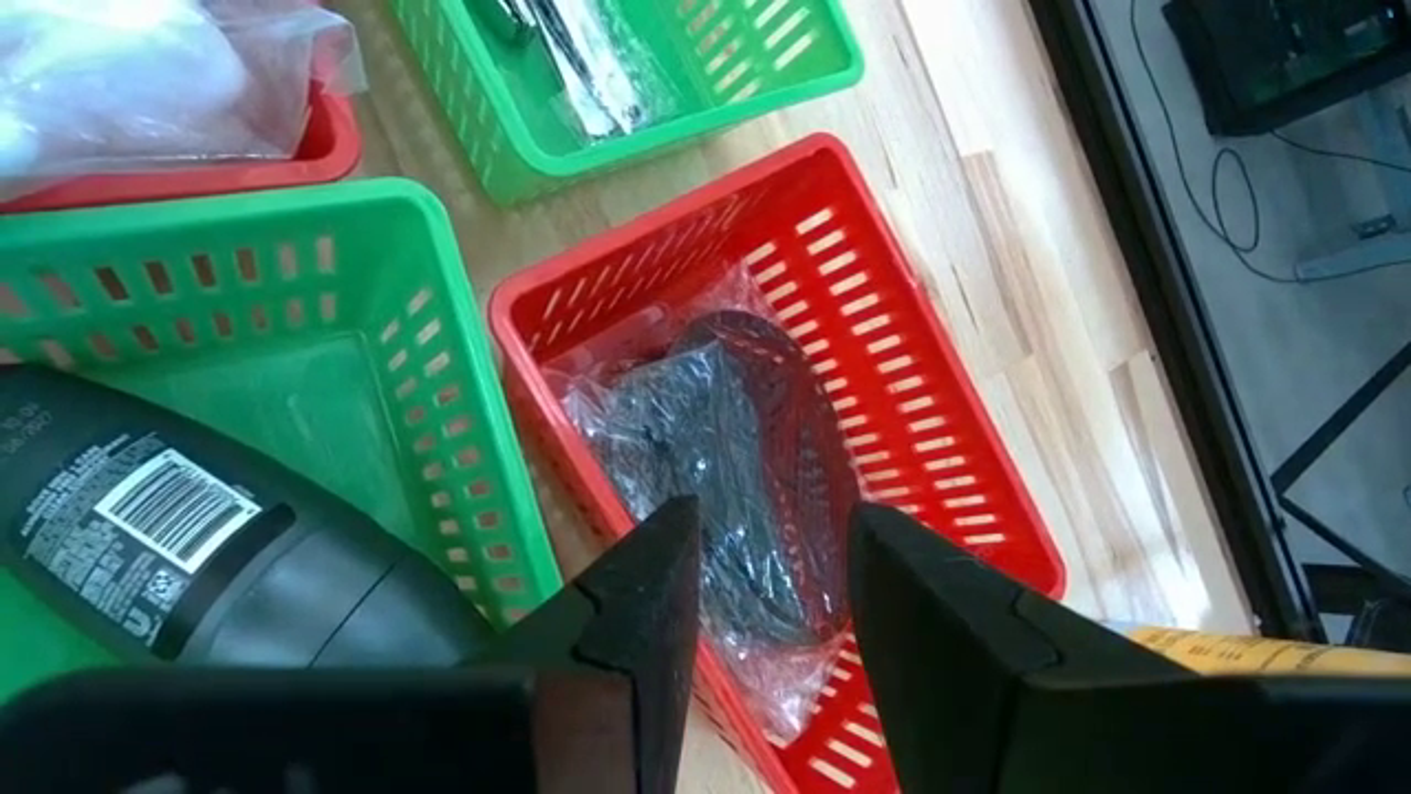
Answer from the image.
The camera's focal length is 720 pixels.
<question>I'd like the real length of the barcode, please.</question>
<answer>2.2 centimetres</answer>
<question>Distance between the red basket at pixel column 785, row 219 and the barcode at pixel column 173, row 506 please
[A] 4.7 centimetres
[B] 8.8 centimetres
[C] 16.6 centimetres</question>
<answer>C</answer>
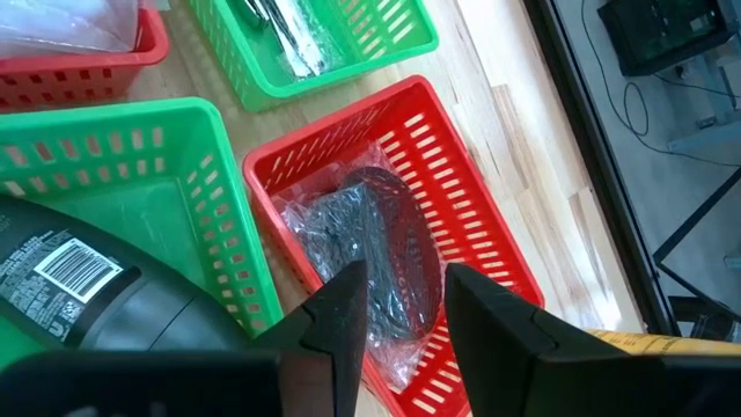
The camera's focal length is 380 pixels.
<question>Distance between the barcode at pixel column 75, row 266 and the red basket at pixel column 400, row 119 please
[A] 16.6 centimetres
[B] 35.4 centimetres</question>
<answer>A</answer>
